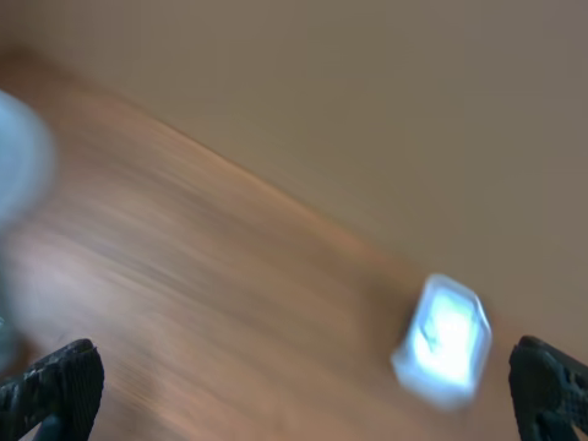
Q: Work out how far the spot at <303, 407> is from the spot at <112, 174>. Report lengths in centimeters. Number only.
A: 42.1
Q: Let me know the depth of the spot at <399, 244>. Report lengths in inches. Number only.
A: 25.8
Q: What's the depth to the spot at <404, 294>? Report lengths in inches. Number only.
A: 24.5
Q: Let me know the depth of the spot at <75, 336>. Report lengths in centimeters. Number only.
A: 44.8
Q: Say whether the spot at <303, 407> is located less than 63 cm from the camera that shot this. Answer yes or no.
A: Yes.
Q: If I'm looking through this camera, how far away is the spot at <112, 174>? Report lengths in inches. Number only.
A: 23.4
